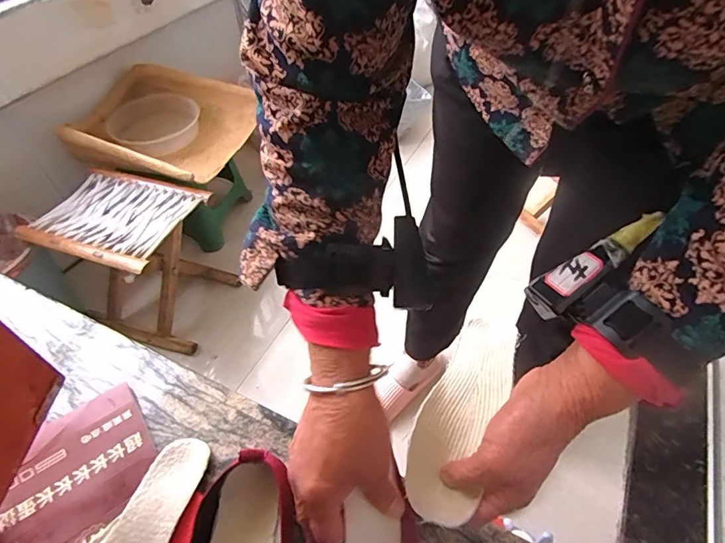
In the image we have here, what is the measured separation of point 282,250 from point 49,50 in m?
1.109

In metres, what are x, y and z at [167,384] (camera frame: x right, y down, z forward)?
(-0.218, 0.127, 0.499)

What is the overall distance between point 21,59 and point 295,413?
1.000 metres

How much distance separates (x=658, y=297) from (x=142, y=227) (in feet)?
3.059

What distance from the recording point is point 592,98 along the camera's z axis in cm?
26.2

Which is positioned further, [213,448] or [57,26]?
[57,26]

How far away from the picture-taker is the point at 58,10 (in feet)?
3.344

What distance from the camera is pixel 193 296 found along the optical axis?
1.188 metres

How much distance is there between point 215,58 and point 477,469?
160.4cm

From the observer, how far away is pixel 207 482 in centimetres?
42.3

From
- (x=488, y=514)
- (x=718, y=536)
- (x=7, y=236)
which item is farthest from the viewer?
(x=7, y=236)

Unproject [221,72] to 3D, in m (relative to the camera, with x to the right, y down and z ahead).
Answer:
(-0.496, -0.701, 1.572)

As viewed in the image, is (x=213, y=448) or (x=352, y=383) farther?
(x=213, y=448)

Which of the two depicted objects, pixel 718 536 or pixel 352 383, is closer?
pixel 352 383

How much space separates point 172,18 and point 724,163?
148.7 cm

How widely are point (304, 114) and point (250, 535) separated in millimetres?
338

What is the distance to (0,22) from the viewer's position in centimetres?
92.7

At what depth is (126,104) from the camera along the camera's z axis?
1220 mm

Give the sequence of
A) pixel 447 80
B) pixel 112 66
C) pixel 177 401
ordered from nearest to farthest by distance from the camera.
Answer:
pixel 177 401
pixel 447 80
pixel 112 66

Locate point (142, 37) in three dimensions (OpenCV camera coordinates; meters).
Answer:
(-0.617, -0.658, 1.253)

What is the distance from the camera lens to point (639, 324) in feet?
0.911

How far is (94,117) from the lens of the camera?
1163 millimetres

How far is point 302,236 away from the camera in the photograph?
301mm
